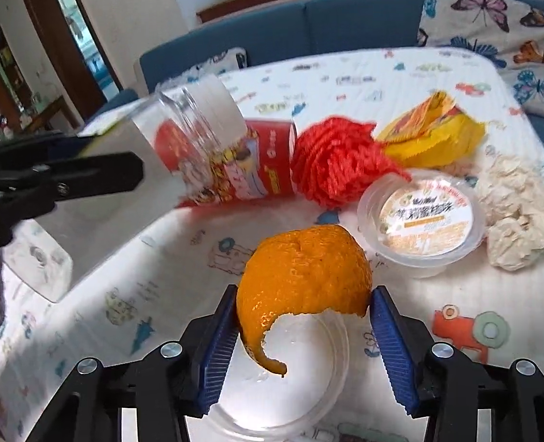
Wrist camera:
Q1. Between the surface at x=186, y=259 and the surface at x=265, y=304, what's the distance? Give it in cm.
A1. Around 13.8 cm.

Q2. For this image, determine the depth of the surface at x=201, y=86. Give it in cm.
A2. It's roughly 13.9 cm from the lens.

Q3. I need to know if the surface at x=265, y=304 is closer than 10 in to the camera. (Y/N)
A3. Y

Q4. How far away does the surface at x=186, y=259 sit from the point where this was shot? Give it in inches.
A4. Around 8.9 in.

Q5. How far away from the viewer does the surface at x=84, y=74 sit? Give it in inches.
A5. Looks like 86.4 in.

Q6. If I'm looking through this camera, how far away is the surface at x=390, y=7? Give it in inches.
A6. It's 32.9 in away.

